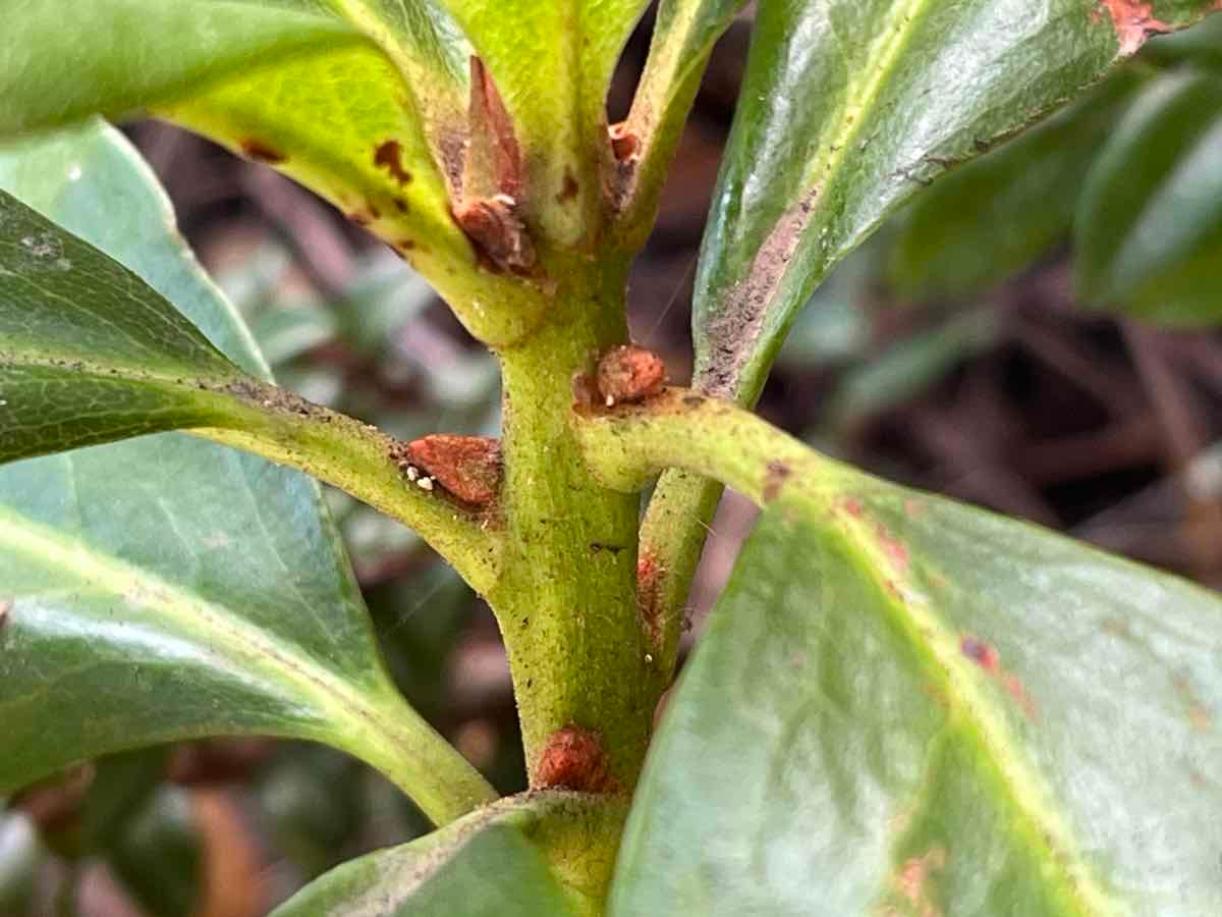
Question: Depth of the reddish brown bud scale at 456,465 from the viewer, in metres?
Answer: 0.096 m

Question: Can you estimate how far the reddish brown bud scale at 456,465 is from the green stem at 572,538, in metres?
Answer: 0.006 m

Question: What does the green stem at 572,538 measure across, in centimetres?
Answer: 0.6 cm

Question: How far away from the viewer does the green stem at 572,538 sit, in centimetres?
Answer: 9.4 cm

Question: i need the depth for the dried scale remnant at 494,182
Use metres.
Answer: 0.092 m

